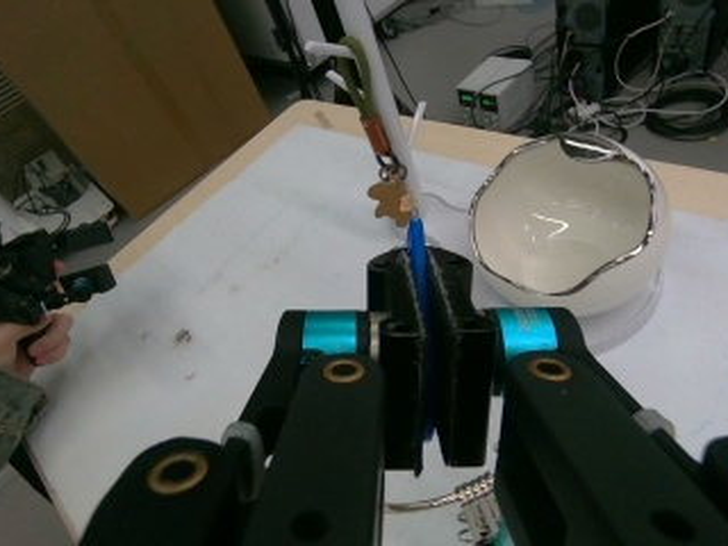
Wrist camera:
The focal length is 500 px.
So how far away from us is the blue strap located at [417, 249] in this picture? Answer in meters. Approximately 0.11 meters.
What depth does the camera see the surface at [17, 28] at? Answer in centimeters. Approximately 147 centimeters.
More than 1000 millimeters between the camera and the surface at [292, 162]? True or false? False.
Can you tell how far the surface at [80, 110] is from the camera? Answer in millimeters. Approximately 1679 millimeters.
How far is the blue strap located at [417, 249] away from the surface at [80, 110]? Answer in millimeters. Approximately 1932 millimeters.
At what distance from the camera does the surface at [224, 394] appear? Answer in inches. Approximately 18 inches.
